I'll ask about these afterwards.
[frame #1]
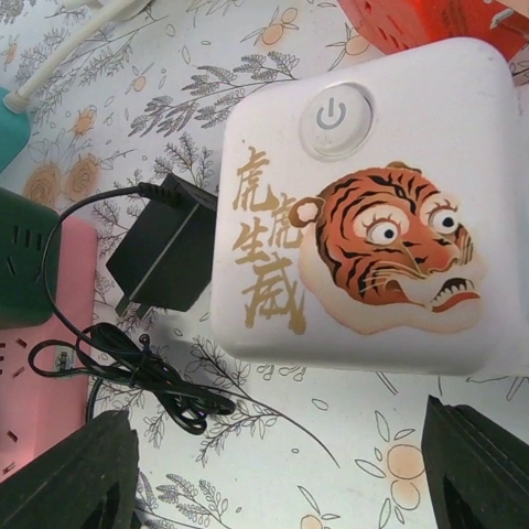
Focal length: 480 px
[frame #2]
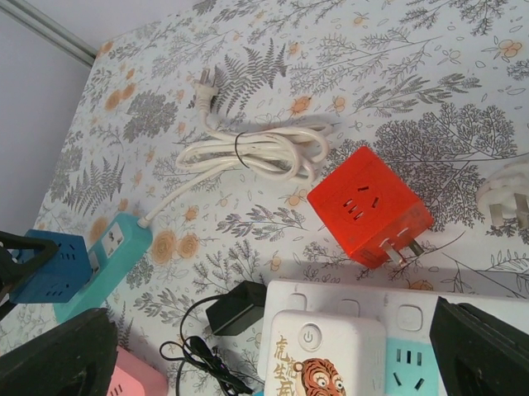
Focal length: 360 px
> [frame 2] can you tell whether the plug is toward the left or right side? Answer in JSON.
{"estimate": "right"}
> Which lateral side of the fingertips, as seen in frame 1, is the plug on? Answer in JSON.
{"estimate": "left"}
